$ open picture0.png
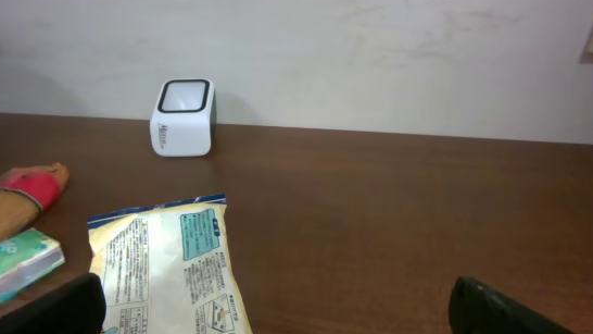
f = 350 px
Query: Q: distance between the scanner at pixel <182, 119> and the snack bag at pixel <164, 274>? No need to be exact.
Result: Approx. 282 mm.
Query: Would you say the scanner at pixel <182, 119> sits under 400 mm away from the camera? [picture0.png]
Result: No.
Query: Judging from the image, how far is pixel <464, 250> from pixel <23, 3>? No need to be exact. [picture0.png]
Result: Approx. 783 mm.
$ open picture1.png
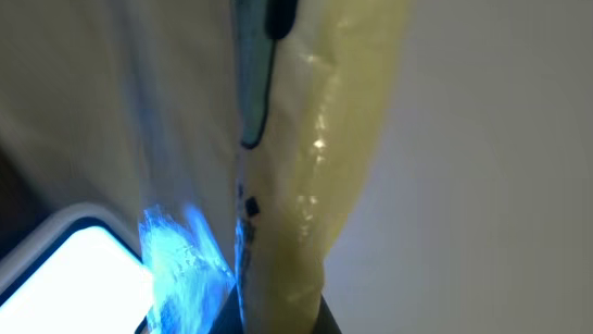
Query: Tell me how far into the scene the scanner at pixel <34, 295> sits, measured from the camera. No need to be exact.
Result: Approx. 157 mm.
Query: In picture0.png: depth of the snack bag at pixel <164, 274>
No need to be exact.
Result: Approx. 285 mm.
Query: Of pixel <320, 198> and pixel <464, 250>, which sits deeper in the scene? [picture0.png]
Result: Pixel <320, 198>.
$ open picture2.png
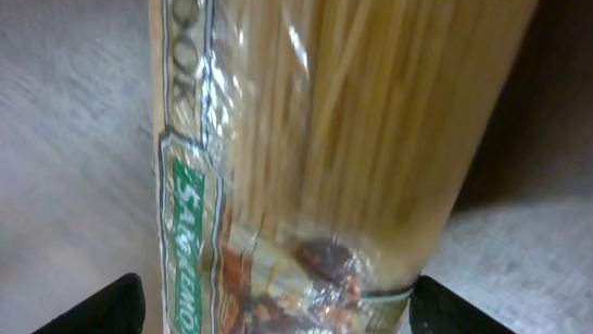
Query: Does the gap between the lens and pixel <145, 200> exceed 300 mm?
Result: No.
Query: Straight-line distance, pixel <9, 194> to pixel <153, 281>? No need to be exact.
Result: Approx. 116 mm.
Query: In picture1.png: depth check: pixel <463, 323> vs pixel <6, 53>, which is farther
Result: Pixel <463, 323>.
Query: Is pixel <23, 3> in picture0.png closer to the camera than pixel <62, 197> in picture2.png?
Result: No.
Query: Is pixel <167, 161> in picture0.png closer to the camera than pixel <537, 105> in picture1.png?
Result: No.
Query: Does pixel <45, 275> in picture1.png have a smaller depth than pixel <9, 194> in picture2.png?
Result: Yes.
